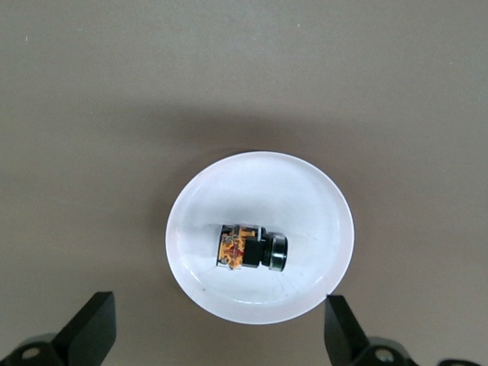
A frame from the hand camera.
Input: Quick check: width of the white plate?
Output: approximately 18.3 cm
